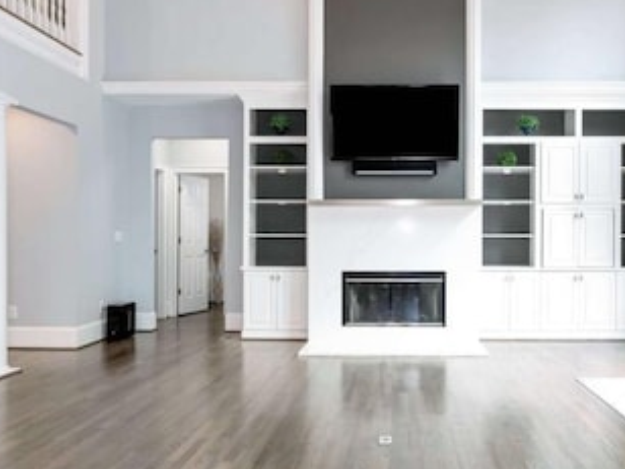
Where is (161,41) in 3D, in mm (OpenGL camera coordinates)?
(-1696, 2212, -7740)

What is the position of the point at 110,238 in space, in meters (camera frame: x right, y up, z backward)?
(-2.33, -0.05, -8.04)

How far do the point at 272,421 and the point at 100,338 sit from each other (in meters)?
4.04

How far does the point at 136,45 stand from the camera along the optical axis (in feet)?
25.5

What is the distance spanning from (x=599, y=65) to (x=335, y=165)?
322cm

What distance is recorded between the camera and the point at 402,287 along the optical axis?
681cm

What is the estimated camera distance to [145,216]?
27.8 feet

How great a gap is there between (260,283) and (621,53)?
4.85 metres

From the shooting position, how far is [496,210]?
7532 millimetres

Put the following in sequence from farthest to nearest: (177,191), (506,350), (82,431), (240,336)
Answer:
(177,191)
(240,336)
(506,350)
(82,431)

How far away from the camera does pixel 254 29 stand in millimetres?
7583

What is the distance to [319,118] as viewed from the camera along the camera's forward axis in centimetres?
700

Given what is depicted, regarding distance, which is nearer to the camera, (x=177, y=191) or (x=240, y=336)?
(x=240, y=336)

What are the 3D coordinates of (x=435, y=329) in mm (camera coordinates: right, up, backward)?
(1272, -978, -6601)

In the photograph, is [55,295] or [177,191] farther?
[177,191]

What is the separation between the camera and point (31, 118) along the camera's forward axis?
23.8ft

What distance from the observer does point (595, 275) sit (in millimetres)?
7008

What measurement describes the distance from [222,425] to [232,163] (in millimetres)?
4766

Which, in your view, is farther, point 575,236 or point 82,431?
point 575,236

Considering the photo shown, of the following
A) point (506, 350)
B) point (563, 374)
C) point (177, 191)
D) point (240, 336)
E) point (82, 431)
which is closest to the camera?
point (82, 431)

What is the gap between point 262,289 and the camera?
24.5 feet

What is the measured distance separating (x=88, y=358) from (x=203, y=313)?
365 cm

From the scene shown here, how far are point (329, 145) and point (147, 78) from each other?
7.64ft
